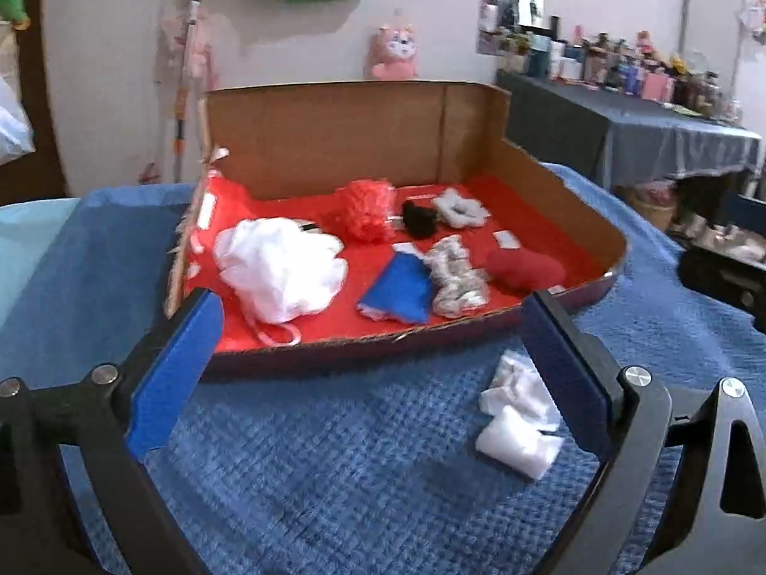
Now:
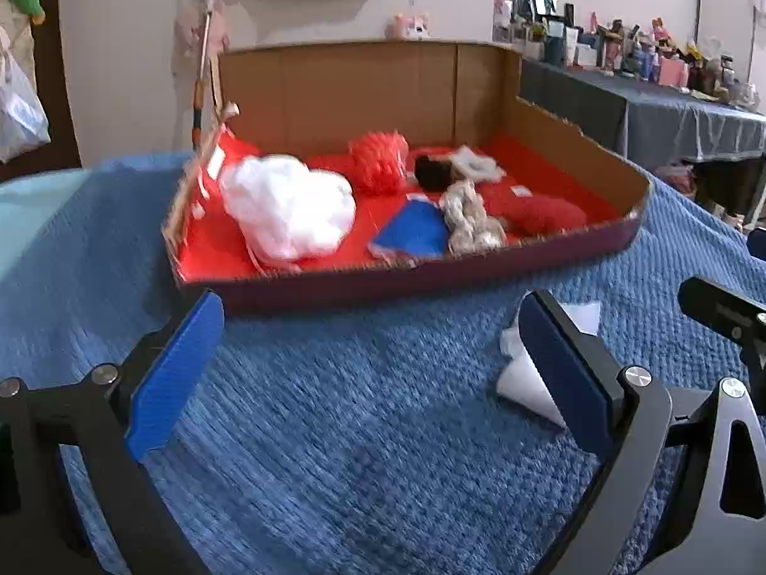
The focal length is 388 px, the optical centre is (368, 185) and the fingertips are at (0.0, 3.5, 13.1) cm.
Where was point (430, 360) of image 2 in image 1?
[417, 419]
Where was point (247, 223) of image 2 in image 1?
[243, 291]
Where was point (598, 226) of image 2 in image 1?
[576, 288]
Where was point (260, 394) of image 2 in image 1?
[266, 453]
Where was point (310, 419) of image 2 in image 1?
[312, 475]
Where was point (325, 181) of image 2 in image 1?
[316, 243]
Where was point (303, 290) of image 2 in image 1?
[300, 355]
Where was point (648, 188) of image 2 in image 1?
[626, 247]
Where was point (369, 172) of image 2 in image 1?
[357, 223]
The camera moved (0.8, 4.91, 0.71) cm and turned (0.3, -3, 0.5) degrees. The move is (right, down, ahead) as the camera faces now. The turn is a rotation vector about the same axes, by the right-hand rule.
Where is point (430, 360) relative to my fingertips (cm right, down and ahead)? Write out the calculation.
Match in image 1: (417, 419)
Lens distortion: too large to triangulate
Depth ~ 20.2 cm
Right of the camera ~ 3.5 cm
Down from the camera ~ 9.9 cm
From the fingertips = (right, down, depth) - fingertips = (3.5, 9.9, 20.2) - (0.0, 3.5, 13.1) = (3.5, 6.4, 7.1) cm
If I closed now, would that point be between the fingertips? no
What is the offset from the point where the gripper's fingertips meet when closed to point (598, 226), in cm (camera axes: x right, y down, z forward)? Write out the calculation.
Match in image 1: (576, 288)
Lens distortion: too large to triangulate
Depth ~ 24.5 cm
Right of the camera ~ 16.7 cm
Down from the camera ~ 3.0 cm
From the fingertips = (right, down, depth) - fingertips = (16.7, 3.0, 24.5) - (0.0, 3.5, 13.1) = (16.7, -0.5, 11.4) cm
If I closed now, would that point be between the fingertips? no
